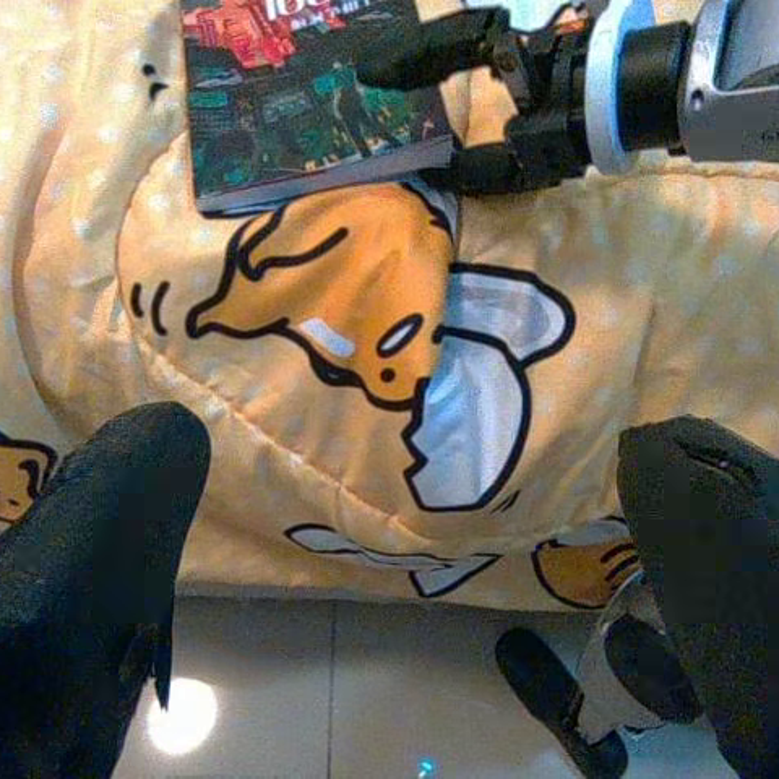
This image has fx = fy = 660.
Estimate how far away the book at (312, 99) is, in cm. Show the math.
True span: about 14.2 cm
Edge pixels: (189, 107), (439, 91)
Span in pixels = sqrt((439 - 189)^2 + (107 - 91)^2) = 251 px
Depth = focal length * true span / span in pixels = 660 * 14.2 / 251 = 37.3 cm
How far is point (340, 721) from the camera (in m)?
0.775
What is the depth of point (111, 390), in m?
0.379
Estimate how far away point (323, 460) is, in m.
0.386
